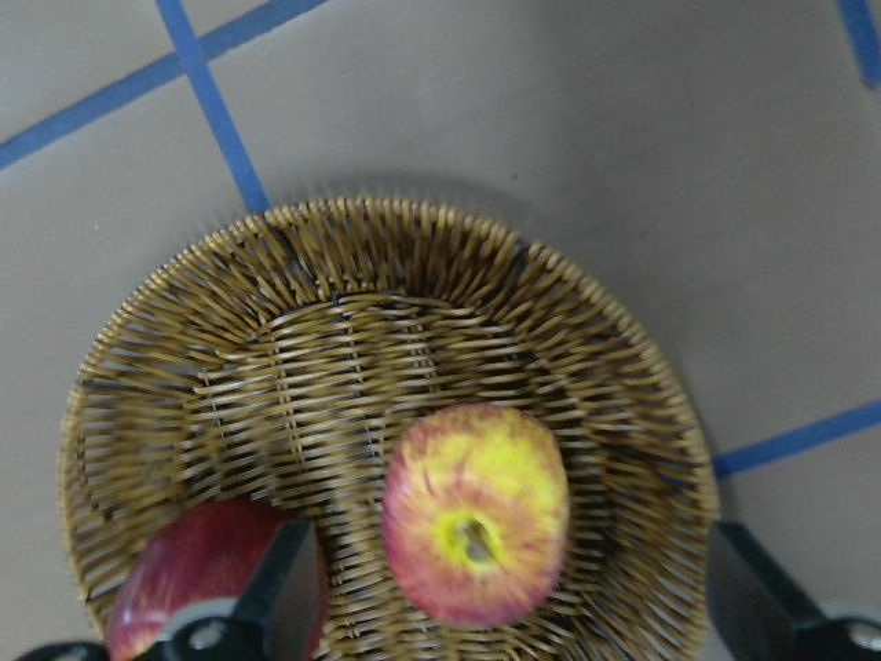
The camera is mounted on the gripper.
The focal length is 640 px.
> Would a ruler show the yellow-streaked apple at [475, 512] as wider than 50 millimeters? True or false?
True.
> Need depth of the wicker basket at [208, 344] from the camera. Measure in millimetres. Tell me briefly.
Measured from the camera, the wicker basket at [208, 344] is 268 millimeters away.
